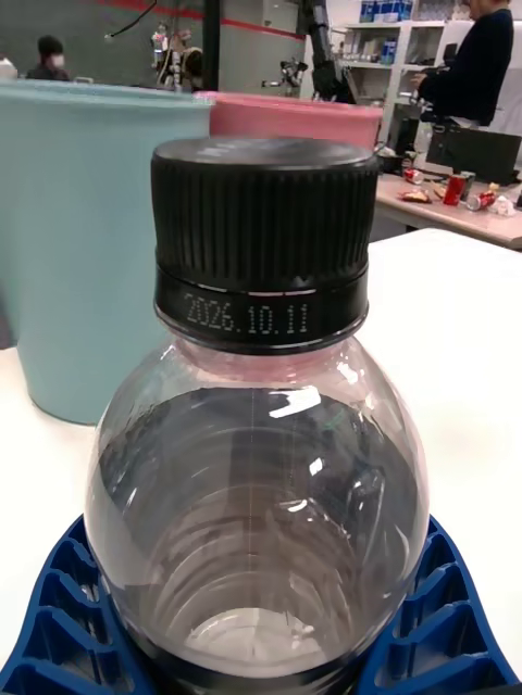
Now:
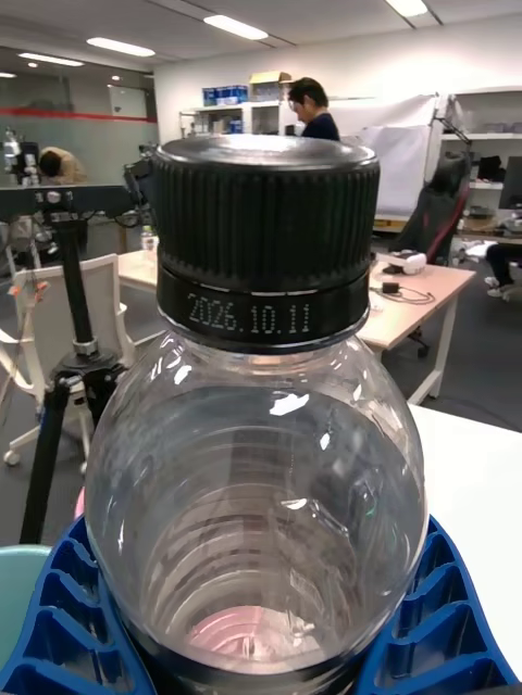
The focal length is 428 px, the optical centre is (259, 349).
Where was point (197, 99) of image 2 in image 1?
[353, 13]
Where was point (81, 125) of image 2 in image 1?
[229, 32]
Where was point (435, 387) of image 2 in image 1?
out of view
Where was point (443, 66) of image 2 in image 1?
out of view
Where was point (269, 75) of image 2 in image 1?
out of view
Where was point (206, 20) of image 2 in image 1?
out of view
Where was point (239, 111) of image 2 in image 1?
[397, 30]
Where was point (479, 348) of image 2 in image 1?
out of view
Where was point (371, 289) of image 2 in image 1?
[504, 201]
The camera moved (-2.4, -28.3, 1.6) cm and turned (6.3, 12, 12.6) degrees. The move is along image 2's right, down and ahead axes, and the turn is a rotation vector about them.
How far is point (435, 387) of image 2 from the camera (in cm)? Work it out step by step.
In image 1: out of view, so can't triangulate
Depth by eye ≈ 234.5 cm
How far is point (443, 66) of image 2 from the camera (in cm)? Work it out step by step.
In image 1: out of view, so can't triangulate
Depth by eye ≈ 544.1 cm
